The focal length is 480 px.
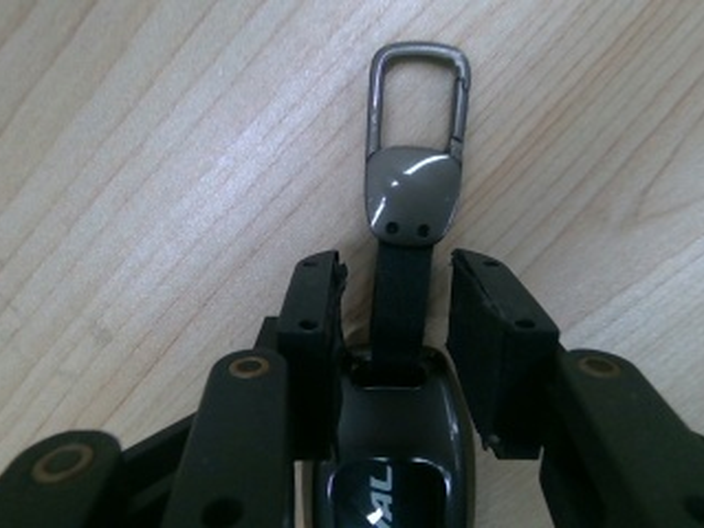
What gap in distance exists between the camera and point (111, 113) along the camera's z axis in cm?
11.1

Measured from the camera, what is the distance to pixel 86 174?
114 millimetres

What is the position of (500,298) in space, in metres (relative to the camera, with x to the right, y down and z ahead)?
(0.024, 0.006, 0.078)

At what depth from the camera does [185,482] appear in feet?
0.164

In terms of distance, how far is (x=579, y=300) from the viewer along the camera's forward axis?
0.115m

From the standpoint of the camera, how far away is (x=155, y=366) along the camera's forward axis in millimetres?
125

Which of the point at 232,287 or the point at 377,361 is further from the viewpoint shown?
the point at 232,287

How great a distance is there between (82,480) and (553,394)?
0.204ft

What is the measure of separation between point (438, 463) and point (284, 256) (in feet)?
0.192

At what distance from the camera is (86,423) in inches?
5.14

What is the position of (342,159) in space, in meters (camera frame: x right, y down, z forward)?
(-0.002, -0.024, 0.111)

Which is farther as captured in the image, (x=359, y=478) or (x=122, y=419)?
(x=122, y=419)

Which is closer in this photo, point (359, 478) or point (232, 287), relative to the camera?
point (359, 478)

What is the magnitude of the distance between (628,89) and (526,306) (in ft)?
0.205

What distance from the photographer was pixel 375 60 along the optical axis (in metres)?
0.102

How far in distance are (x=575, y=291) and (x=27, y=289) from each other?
0.138 metres

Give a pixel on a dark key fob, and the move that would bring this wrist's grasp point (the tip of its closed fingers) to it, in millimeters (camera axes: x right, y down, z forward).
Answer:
(410, 199), offset (2, -19, -26)

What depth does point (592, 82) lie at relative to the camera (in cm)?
10.4
